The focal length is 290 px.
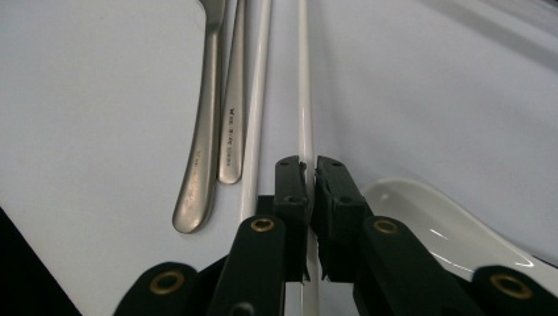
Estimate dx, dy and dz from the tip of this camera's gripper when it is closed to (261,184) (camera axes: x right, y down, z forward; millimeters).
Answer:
(-17, 6, 25)

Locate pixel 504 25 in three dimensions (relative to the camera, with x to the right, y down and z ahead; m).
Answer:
(0.110, -0.064, 0.138)

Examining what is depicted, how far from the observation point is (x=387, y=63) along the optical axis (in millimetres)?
143

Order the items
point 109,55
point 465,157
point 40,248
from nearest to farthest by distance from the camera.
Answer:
1. point 465,157
2. point 40,248
3. point 109,55

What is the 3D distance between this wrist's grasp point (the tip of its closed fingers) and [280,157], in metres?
0.029

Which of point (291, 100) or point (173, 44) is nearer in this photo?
point (291, 100)

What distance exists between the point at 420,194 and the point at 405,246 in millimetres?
54

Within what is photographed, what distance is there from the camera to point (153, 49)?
170mm

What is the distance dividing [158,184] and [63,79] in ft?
0.326

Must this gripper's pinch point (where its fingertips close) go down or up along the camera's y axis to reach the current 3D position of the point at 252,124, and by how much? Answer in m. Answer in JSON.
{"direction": "up", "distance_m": 0.024}

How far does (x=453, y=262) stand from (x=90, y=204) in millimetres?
169

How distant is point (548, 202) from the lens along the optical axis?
116 millimetres

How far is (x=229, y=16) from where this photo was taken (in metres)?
0.166

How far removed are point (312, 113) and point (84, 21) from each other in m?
0.164

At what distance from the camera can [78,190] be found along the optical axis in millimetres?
154

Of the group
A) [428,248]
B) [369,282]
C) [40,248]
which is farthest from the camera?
[40,248]

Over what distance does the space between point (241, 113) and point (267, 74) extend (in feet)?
0.086

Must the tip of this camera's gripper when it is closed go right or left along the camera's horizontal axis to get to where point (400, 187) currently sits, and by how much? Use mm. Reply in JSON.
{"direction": "right", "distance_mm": 38}

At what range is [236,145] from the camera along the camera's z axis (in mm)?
144

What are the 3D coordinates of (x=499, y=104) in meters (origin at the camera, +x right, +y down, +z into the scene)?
(0.100, -0.024, 0.129)

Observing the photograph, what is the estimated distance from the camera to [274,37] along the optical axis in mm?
158

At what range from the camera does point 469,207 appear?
0.115 metres

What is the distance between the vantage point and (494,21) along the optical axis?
13.9cm

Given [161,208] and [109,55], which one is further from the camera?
[109,55]

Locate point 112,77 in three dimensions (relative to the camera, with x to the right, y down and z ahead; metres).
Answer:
(-0.099, -0.048, 0.170)

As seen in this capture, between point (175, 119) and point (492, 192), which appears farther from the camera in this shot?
point (175, 119)

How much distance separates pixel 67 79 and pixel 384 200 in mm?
194
